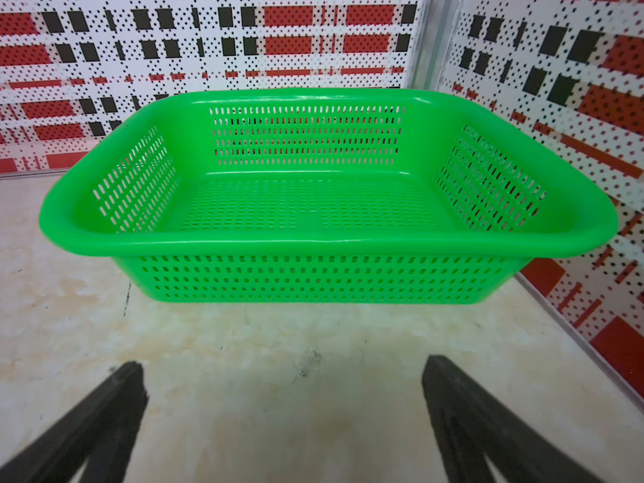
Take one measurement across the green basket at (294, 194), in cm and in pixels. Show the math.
Physical size ≈ 36.0 cm
Opposite edges: (48, 193), (607, 197)
Size in the image = √((607 − 48)² + (197 − 193)²) = 559 px
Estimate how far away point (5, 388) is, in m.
0.196
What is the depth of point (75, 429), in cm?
6.6
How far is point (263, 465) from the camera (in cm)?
16.3
